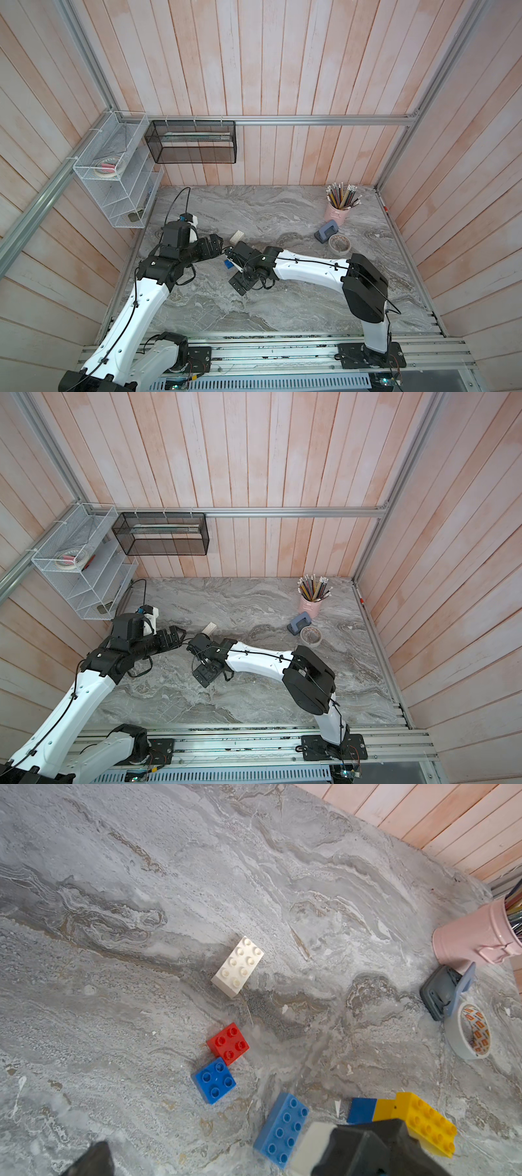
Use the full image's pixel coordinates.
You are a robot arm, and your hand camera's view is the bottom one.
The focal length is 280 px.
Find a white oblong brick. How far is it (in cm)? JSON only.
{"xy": [237, 967], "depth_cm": 31.5}
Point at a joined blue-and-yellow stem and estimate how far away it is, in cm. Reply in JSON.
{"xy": [383, 1110], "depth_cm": 30.1}
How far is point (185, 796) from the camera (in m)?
0.367
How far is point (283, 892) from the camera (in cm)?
39.6
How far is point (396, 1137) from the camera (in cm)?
18.5
